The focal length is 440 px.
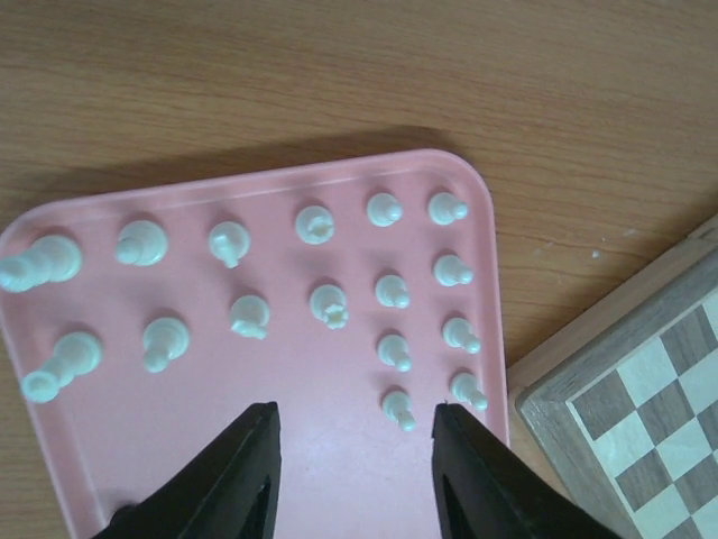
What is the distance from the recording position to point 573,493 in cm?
24.4

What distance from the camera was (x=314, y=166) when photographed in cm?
19.1

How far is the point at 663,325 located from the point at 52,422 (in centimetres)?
30.6

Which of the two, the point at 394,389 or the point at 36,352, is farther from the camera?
the point at 394,389

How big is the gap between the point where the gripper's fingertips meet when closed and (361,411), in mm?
141

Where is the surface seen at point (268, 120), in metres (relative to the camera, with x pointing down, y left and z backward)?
(-0.068, 0.039, -0.197)

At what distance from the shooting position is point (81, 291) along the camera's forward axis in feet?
0.63

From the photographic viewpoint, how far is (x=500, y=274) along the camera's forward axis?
0.24 meters

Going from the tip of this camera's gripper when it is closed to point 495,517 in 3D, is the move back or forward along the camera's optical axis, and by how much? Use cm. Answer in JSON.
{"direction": "back", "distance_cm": 4.0}

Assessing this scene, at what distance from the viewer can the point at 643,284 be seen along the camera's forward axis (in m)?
0.24

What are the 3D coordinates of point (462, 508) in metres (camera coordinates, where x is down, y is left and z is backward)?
(0.039, -0.018, -0.072)

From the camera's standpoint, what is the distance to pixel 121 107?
0.604ft

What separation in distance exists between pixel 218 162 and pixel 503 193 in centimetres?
14.2

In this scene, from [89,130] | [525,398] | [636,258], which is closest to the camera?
[89,130]

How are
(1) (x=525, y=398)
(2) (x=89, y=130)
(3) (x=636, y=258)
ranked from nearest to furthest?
(2) (x=89, y=130) < (1) (x=525, y=398) < (3) (x=636, y=258)

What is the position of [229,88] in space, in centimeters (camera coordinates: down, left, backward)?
(-8.0, 5.5, -19.1)

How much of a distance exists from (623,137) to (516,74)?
0.237 ft

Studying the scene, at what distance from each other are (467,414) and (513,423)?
0.19 metres

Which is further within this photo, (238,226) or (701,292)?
(701,292)

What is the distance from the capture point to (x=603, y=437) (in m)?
0.24

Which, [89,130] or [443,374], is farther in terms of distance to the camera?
[443,374]

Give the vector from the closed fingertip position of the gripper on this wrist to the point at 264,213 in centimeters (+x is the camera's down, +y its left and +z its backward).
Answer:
(-6.1, 4.2, -10.6)

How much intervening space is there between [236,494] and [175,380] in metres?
0.16

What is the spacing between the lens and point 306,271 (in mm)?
211

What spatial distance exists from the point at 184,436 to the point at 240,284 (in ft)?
0.26

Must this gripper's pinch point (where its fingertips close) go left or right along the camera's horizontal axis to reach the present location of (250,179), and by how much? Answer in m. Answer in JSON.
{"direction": "left", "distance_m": 0.045}

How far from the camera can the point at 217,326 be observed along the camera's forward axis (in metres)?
0.21
